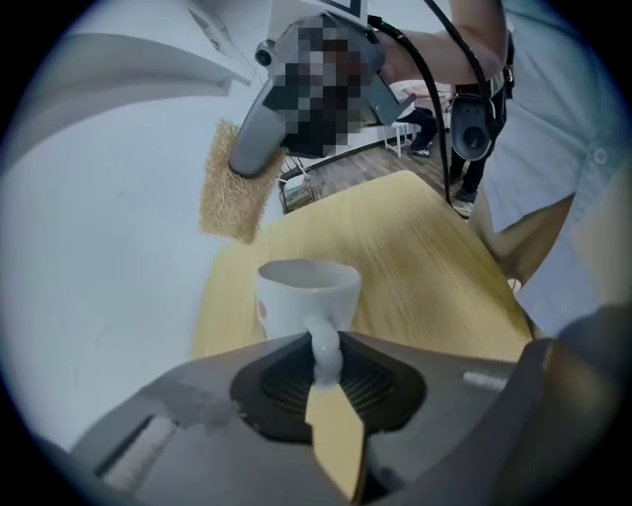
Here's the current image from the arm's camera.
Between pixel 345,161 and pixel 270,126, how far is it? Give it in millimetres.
2207

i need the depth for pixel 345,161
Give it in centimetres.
187.1

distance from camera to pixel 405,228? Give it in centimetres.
20.8

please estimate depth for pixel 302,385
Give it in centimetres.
7.9

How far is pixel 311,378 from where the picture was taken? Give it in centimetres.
8.8

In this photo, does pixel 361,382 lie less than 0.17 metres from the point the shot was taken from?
Yes

